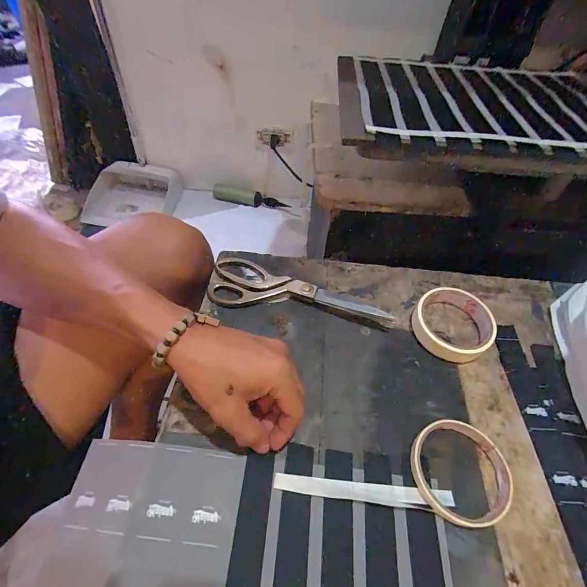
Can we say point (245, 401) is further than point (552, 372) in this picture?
No

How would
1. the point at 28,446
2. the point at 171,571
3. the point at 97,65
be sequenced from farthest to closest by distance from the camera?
the point at 97,65
the point at 28,446
the point at 171,571

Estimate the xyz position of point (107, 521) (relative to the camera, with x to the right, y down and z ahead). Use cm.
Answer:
(-14.9, 18.2, 25.6)

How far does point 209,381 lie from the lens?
0.811ft

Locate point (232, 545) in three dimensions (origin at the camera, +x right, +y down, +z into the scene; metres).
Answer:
(-0.048, 0.198, 0.251)

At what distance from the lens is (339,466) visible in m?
0.296

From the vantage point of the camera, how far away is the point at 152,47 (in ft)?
2.935

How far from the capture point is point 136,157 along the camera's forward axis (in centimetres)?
105.2

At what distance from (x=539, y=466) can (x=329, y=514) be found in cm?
20.8

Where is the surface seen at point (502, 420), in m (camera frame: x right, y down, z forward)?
(0.218, 0.132, 0.333)

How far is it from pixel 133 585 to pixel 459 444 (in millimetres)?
299

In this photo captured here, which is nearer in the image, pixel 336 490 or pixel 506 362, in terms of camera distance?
pixel 336 490

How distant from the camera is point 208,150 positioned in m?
1.124

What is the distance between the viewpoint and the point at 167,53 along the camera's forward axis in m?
0.888

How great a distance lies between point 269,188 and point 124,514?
1062 millimetres

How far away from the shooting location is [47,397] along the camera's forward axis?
345 millimetres

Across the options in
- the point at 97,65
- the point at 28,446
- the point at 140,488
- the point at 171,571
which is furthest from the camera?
the point at 97,65

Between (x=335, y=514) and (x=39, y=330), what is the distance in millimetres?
345

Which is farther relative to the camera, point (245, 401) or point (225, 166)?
point (225, 166)

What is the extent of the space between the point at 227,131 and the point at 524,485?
109.9 centimetres

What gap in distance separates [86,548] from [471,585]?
0.302 metres

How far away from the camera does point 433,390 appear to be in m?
0.348

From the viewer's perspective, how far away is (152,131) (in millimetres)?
1111
